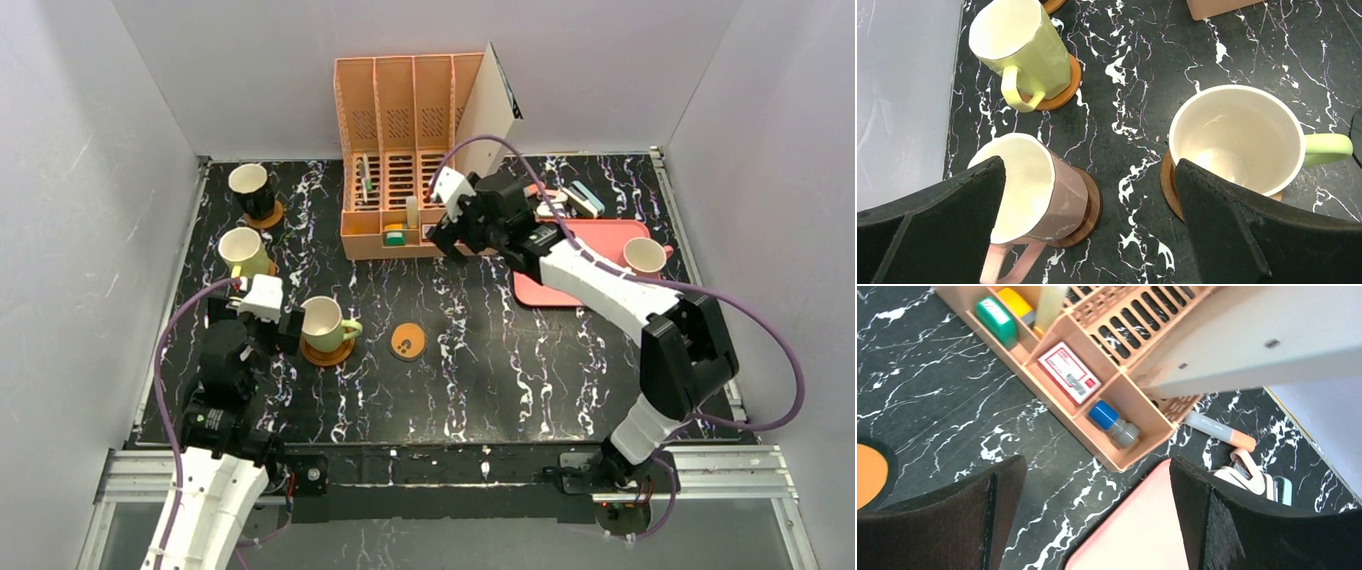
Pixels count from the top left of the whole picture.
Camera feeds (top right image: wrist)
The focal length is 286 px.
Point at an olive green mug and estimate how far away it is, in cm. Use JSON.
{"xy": [1234, 139], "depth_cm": 25.1}
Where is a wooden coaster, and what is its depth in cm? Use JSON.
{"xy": [1168, 181], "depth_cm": 28.5}
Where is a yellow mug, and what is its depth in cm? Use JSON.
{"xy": [1016, 40], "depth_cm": 27.6}
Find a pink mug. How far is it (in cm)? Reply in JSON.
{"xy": [1036, 191], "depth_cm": 27.6}
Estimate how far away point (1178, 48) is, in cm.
34.9
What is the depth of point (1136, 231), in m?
0.287
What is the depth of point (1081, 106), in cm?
36.1
